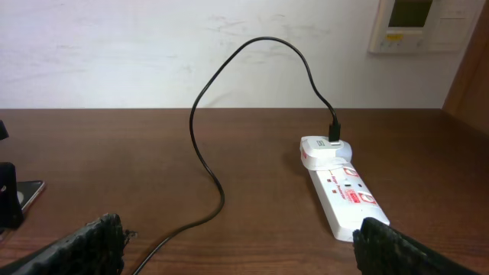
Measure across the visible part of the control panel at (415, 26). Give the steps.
True span ≈ 21.5 cm
Opposite edges: (374, 26), (470, 26)
Span in the image = 470 - 374 = 96 px
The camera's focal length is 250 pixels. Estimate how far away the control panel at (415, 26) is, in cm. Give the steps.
Depth = focal length × true span / span in the image = 250 × 21.5 / 96 = 56.0 cm
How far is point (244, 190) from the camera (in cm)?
35.9
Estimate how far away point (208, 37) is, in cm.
53.3
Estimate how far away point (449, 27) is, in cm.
54.1
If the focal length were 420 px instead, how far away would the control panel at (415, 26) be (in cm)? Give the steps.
Depth = focal length × true span / span in the image = 420 × 21.5 / 96 = 94.1 cm
